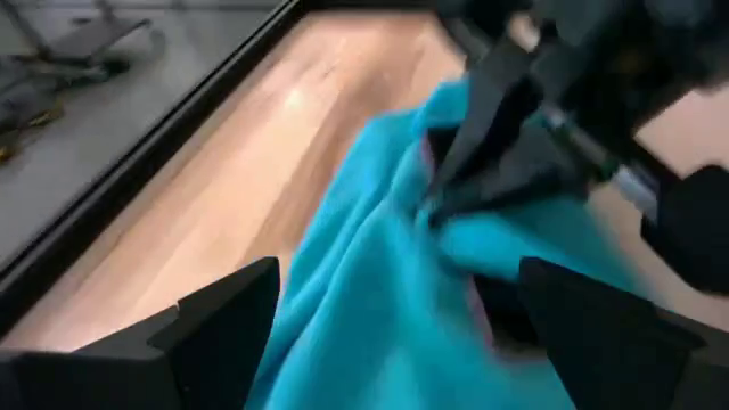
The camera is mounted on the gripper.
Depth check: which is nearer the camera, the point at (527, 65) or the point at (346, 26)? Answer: the point at (527, 65)
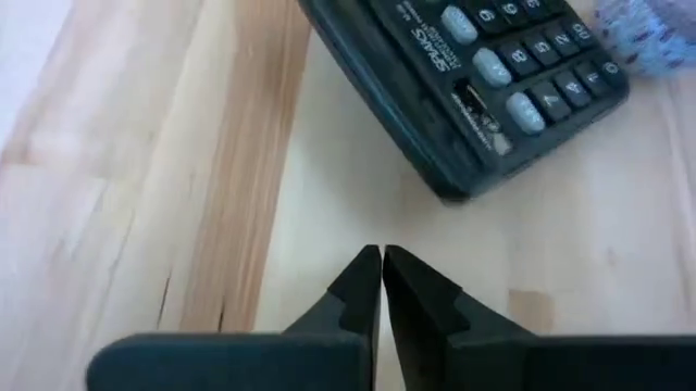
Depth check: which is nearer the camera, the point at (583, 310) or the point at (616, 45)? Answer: the point at (583, 310)
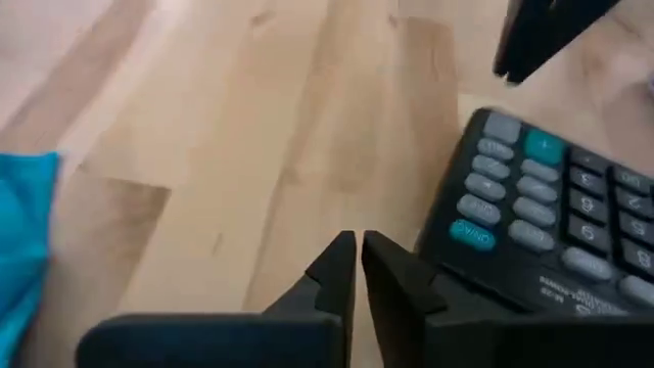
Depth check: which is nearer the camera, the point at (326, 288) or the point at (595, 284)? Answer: the point at (326, 288)
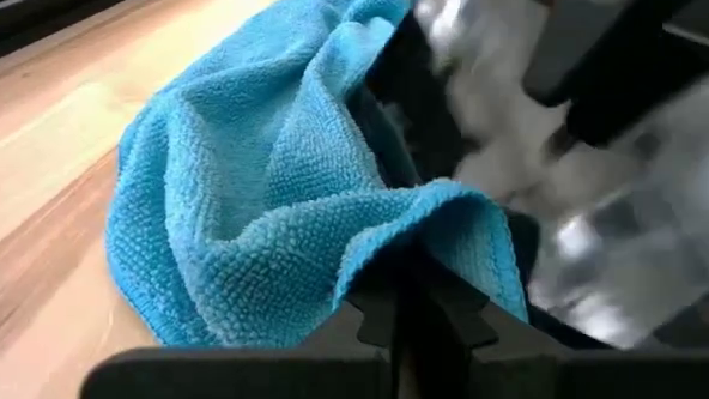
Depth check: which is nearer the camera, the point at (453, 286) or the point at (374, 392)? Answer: the point at (374, 392)
